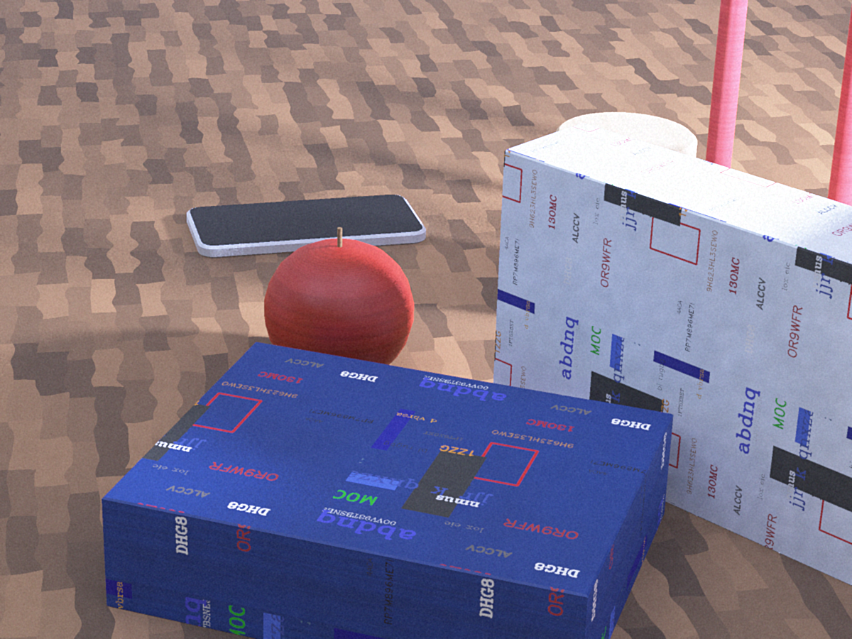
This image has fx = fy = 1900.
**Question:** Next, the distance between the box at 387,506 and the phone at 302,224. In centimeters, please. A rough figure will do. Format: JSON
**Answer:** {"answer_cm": 43}

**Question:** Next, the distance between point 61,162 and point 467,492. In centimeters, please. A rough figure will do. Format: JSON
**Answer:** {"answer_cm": 59}

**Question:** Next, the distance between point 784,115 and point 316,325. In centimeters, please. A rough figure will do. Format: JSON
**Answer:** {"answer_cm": 59}

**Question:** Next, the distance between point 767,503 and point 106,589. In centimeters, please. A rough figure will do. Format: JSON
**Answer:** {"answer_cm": 30}

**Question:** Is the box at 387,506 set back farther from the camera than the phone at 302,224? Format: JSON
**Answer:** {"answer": false}

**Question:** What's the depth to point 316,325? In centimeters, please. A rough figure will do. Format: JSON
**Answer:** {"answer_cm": 96}

